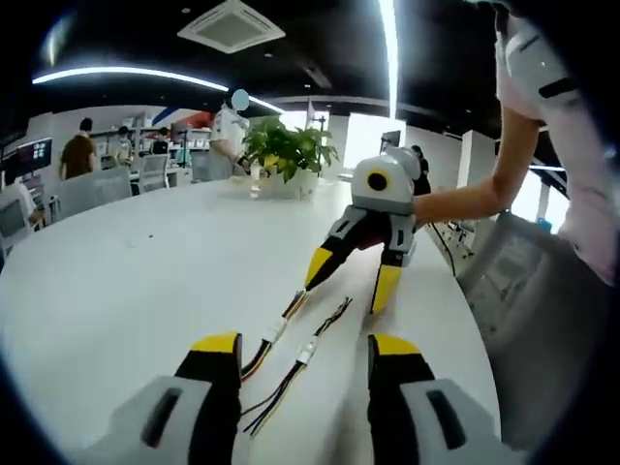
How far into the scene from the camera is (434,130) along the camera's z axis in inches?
165.44

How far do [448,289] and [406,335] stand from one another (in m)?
0.17

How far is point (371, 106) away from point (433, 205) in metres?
5.89

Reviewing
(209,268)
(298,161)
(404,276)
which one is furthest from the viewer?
(298,161)

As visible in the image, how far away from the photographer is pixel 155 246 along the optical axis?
0.30m

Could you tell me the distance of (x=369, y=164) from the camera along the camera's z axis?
0.699ft

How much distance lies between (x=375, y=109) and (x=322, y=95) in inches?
60.30

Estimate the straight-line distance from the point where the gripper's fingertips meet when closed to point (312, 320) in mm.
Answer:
91

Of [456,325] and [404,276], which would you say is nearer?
[456,325]

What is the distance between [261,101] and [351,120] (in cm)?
266.4

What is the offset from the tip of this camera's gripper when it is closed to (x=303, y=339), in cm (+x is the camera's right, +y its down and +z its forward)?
(-0.3, 4.5, 5.7)

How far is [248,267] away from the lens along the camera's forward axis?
0.956 feet

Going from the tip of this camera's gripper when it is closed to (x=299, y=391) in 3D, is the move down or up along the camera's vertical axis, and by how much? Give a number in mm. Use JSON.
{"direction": "down", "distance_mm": 67}

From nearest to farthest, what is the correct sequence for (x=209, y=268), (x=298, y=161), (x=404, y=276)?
(x=209, y=268), (x=404, y=276), (x=298, y=161)

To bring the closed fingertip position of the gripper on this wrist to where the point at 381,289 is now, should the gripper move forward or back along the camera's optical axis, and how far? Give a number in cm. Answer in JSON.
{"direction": "forward", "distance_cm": 6.2}

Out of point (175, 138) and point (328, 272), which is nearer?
point (328, 272)

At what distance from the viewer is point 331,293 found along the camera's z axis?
10.22 inches

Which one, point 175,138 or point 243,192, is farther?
point 175,138

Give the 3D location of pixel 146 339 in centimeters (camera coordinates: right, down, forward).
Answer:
(-15.9, 9.7, 13.4)

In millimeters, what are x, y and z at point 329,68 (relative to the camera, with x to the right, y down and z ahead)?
(420, -3530, 3059)

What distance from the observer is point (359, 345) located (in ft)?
0.59

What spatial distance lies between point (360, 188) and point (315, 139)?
1.837 ft

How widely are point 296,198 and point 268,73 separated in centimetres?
460.4

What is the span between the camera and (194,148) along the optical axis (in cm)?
448.2

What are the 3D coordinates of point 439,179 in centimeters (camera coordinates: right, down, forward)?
(350.7, -164.4, 452.6)

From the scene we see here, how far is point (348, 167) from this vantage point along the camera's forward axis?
5.37 metres

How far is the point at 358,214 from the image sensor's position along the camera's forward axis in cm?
24.7
